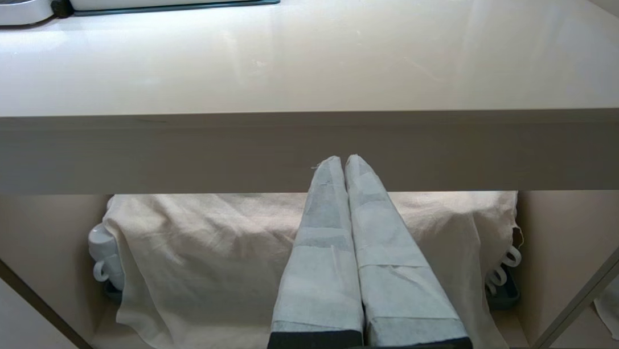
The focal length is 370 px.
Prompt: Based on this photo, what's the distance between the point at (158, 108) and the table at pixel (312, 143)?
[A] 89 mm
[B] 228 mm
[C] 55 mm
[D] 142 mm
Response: D

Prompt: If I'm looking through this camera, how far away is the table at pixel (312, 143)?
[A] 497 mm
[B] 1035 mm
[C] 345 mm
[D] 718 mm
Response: C

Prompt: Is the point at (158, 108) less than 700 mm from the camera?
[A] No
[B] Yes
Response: B

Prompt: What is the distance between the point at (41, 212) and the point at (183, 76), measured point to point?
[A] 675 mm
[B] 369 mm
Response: B

